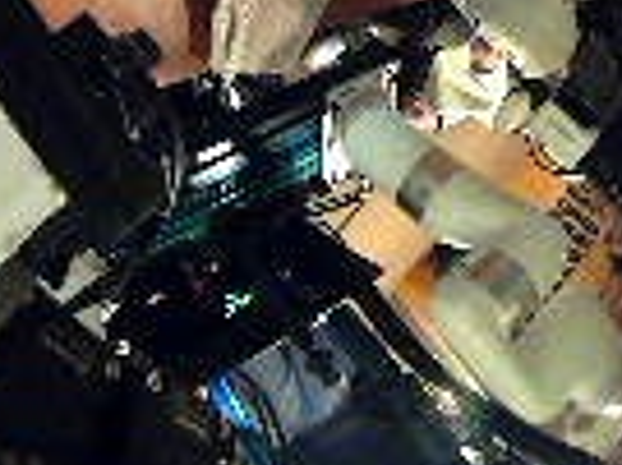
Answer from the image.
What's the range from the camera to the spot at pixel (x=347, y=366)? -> Close to 0.836 metres.
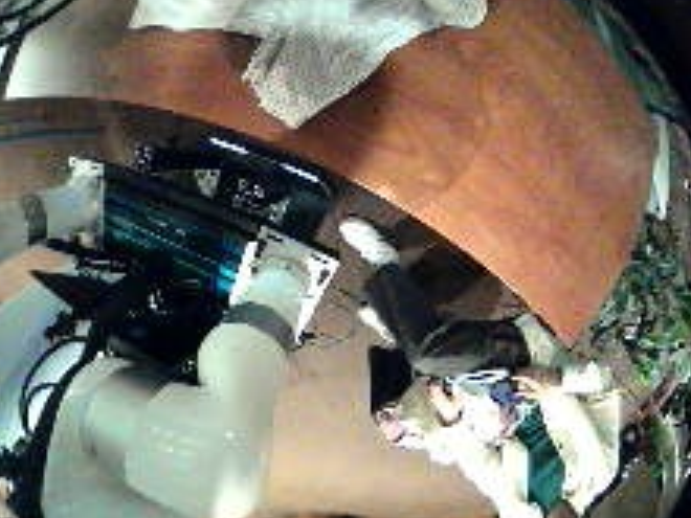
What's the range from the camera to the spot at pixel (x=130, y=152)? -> Close to 0.842 metres.
